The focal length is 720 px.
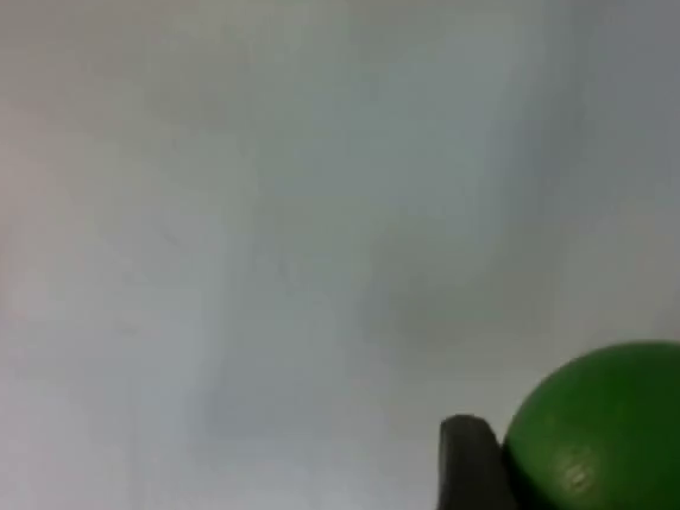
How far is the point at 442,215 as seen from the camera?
0.170 meters

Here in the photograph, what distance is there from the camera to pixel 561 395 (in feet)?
0.355

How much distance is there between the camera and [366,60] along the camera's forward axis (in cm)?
17.1

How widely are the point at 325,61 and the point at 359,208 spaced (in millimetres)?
35

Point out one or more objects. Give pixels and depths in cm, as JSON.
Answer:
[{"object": "green ball", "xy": [618, 445], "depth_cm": 9.8}]

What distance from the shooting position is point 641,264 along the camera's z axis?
16.6 centimetres

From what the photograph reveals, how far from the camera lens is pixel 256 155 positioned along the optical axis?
0.173m

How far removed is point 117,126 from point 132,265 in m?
0.034

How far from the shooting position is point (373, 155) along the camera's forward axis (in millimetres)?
171

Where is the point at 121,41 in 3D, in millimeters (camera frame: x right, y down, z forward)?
(-52, -51, 176)

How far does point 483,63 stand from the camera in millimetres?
168

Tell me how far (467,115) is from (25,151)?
0.106 metres

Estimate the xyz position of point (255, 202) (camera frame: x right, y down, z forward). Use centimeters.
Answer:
(-2.0, -1.2, 17.3)

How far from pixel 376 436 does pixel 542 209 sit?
0.216ft

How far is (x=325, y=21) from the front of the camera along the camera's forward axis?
172mm
